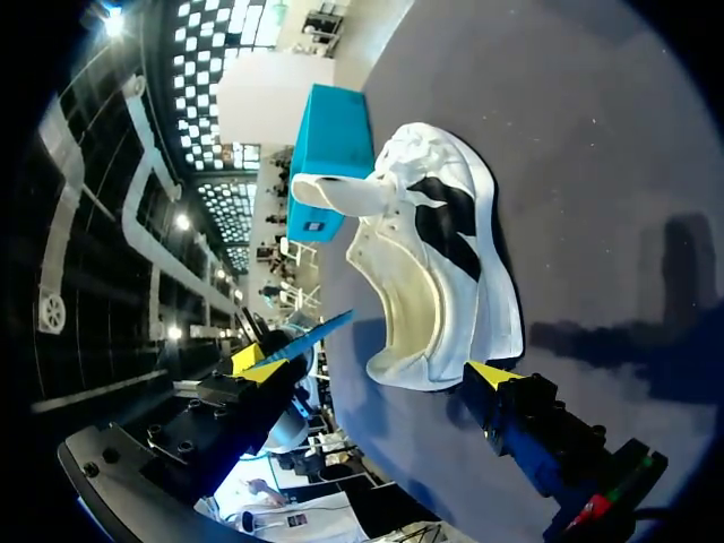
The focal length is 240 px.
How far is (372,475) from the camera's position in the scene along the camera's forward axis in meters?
2.31

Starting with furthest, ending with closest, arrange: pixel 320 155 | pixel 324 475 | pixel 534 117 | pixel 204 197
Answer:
pixel 204 197, pixel 324 475, pixel 320 155, pixel 534 117

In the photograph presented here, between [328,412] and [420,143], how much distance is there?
185.69 inches

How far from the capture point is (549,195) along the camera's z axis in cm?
14.4

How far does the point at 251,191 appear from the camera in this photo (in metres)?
6.06

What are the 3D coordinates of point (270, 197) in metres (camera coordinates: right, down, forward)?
(-3.060, -2.300, 6.043)

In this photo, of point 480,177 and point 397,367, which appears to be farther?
point 480,177

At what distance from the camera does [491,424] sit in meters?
0.07

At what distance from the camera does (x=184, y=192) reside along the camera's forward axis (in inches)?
195.58

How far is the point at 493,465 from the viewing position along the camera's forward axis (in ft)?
0.57

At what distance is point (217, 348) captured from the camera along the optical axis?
5.50 m

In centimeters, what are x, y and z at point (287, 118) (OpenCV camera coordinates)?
(-206.8, -366.4, 428.1)

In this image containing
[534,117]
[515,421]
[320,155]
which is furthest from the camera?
[320,155]

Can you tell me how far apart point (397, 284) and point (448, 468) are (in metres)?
0.27

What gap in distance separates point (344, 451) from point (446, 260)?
3.94 meters

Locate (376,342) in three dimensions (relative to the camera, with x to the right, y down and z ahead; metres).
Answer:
(-0.004, 0.123, 0.442)

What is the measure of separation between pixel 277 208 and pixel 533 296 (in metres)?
6.96

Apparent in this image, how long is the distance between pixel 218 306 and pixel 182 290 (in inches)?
48.98

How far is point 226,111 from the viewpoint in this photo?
3.52m

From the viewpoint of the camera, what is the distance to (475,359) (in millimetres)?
159

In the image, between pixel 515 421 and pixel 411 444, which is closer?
pixel 515 421

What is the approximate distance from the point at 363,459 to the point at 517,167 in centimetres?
369.4

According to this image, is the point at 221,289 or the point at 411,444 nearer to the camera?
the point at 411,444
